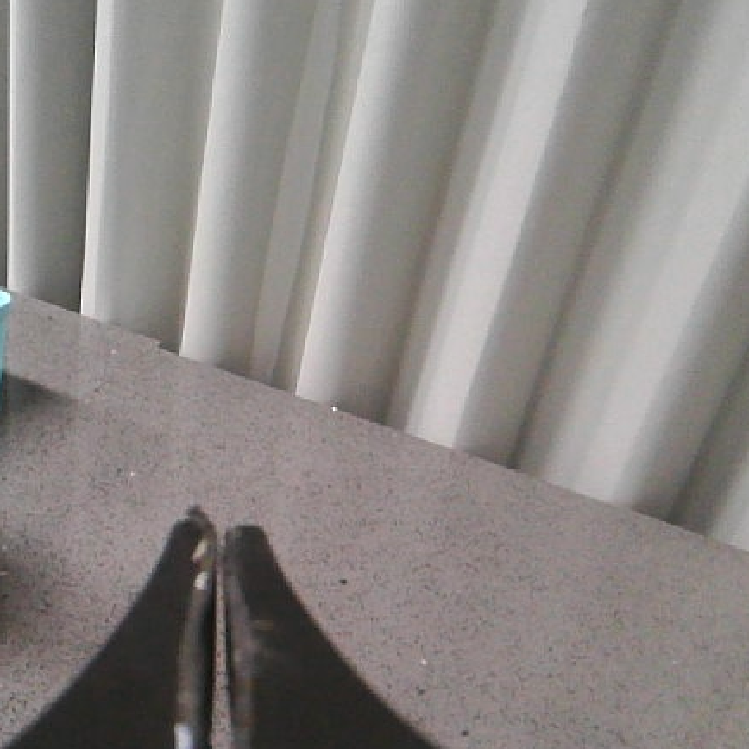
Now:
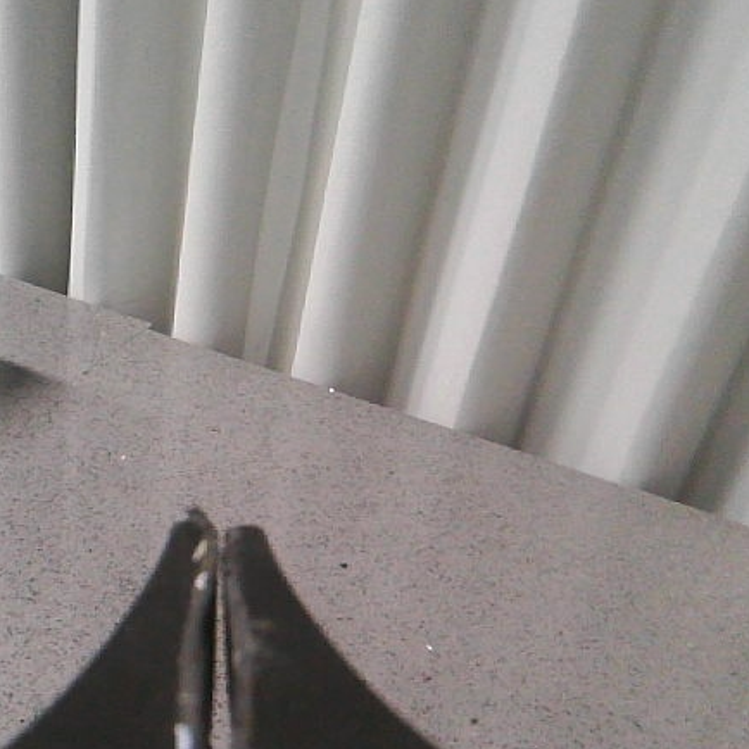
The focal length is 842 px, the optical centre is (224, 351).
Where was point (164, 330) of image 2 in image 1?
[173, 349]
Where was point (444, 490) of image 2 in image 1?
[441, 509]
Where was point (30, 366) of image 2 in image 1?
[43, 384]
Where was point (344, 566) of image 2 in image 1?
[343, 583]
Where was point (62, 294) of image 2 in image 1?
[75, 312]
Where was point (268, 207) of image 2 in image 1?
[274, 232]
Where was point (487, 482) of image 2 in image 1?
[483, 501]
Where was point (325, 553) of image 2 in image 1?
[325, 569]
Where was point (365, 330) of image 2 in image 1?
[367, 351]
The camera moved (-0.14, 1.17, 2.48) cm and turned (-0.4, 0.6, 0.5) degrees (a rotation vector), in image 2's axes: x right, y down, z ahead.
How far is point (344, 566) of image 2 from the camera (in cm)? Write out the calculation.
Same point in image 1: (343, 583)
Lens distortion: small
Corrected for the turn = (343, 583) rotated by (0.4, -0.6, -0.5) degrees = (336, 575)
Parallax in y = 575 - 566 = 9 px, too small to triangulate
Depth ≈ 53.8 cm
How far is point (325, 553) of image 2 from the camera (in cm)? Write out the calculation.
Same point in image 1: (325, 569)
Lens distortion: small
Corrected for the turn = (325, 569) rotated by (0.4, -0.6, -0.5) degrees = (318, 562)
Parallax in y = 562 - 553 = 9 px, too small to triangulate
Depth ≈ 54.6 cm
